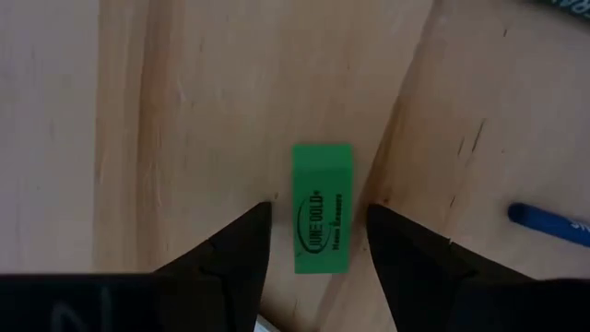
(1) Is the blue crayon left or right of the robot hand? Answer in JSON.
Solution: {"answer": "right"}
(2) Based on the wrist camera, what up or down move of the end effector aligns it with the bright green eraser? (Unit: inches) Answer in JSON. Use signs: + is up.
Solution: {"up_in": 0.3}
